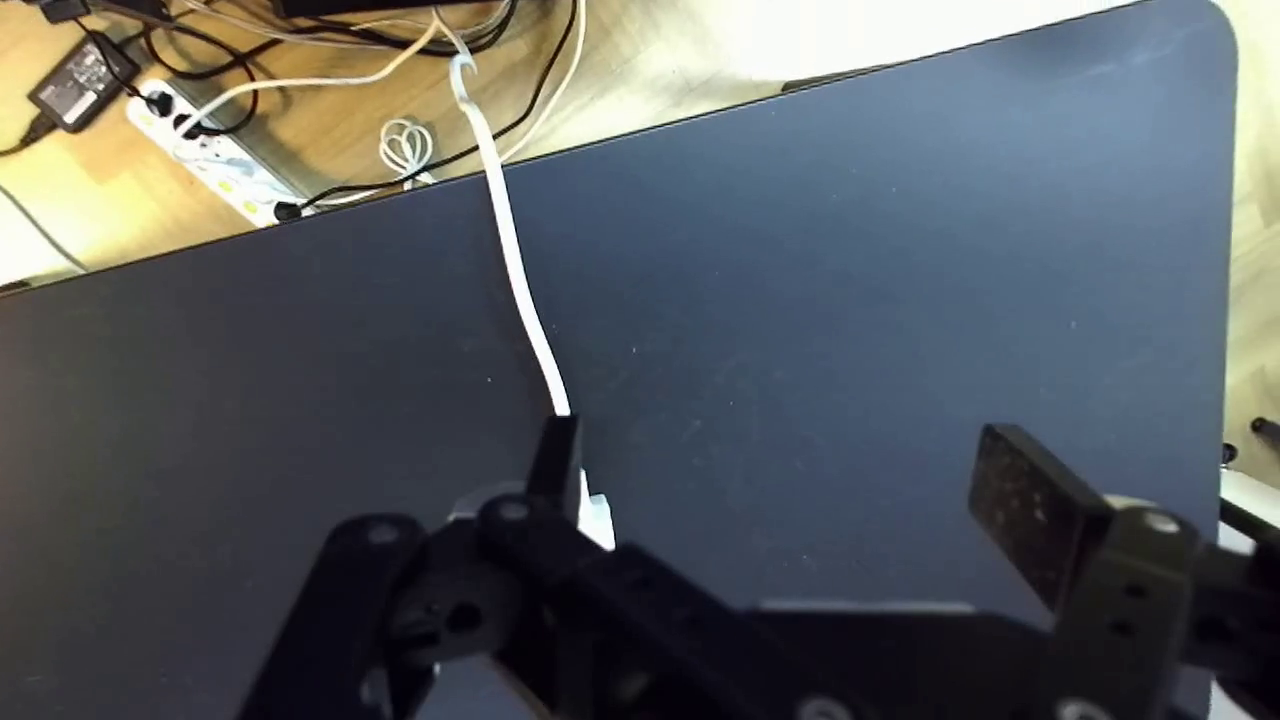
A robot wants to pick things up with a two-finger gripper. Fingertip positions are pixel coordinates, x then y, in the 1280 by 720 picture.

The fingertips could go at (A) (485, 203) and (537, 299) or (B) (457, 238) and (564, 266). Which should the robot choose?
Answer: B

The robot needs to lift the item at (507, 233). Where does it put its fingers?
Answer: [[499, 305], [549, 292]]

